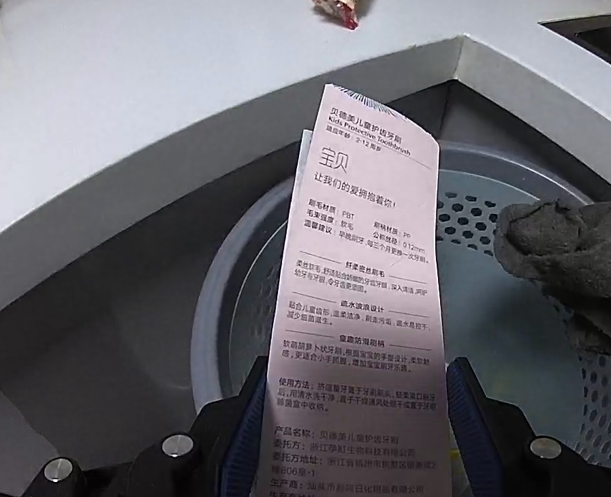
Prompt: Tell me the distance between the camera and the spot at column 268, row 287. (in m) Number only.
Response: 0.253

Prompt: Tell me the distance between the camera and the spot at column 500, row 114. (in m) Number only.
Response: 0.263

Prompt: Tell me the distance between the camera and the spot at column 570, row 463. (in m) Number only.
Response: 0.061

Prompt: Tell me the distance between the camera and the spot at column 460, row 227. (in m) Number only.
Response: 0.297

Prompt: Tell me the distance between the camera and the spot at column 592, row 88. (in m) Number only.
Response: 0.199

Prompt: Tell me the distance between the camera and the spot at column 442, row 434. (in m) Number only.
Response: 0.109

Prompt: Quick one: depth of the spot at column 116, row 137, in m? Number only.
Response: 0.169

